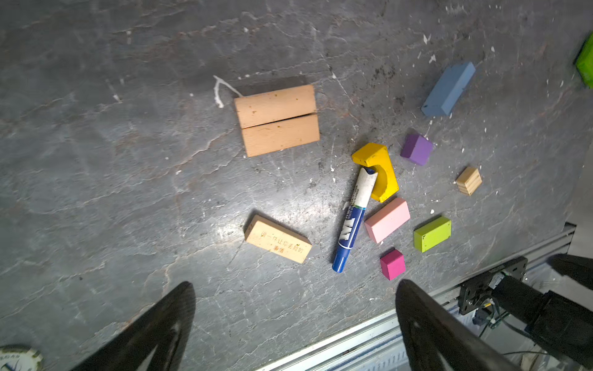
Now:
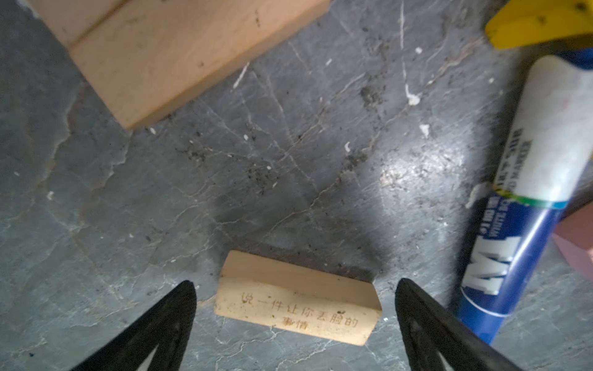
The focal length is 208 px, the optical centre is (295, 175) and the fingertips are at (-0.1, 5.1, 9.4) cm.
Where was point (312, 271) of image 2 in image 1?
[286, 229]
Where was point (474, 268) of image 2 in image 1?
[343, 231]
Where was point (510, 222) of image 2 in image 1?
[352, 213]
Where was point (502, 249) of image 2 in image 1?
[350, 222]
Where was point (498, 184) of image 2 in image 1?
[351, 201]
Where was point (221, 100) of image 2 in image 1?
[274, 153]
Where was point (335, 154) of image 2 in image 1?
[306, 181]
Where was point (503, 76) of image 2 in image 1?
[355, 169]
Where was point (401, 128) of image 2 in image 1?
[328, 177]
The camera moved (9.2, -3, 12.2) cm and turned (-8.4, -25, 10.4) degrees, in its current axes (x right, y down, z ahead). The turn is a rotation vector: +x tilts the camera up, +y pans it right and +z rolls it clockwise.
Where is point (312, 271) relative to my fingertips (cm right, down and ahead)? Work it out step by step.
Same point in image 1: (286, 229)
Lens distortion: small
Corrected for the turn = (286, 229) rotated by (8.4, 25, -10.4) degrees = (388, 193)
Shift in y = 193 - 271 = -78 px
Pixels from centre = 193 - 175 = 18 px
Depth = (focal length * move down - pixels from centre * move ahead) / shift = (208 * (-3) - 18 * 12.2) / (-78) = (-624 - 219.6) / (-78) = -843.6 / (-78) = 10.8 cm
Right of the camera: about 0.9 cm
Down from the camera: about 4.6 cm
From the fingertips = (right, down, depth) - fingertips = (0.9, 4.6, 10.8) - (-0.1, 5.1, 9.4) = (1.0, -0.5, 1.4) cm
Is that point where the fingertips would close? maybe
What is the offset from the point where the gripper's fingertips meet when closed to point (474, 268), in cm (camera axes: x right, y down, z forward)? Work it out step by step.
Same point in image 1: (343, 231)
Lens distortion: small
Corrected for the turn = (343, 231) rotated by (8.4, 25, -10.4) degrees = (463, 188)
Shift in y = 188 - 268 = -80 px
Pixels from centre = 188 - 175 = 13 px
Depth = (focal length * move down - pixels from centre * move ahead) / shift = (208 * (-3) - 13 * 12.2) / (-80) = (-624 - 158.6) / (-80) = -782.6 / (-80) = 9.8 cm
Right of the camera: about 8.5 cm
Down from the camera: about 4.1 cm
From the fingertips = (right, down, depth) - fingertips = (8.5, 4.1, 9.8) - (-0.1, 5.1, 9.4) = (8.6, -1.0, 0.4) cm
Is that point where the fingertips would close? no
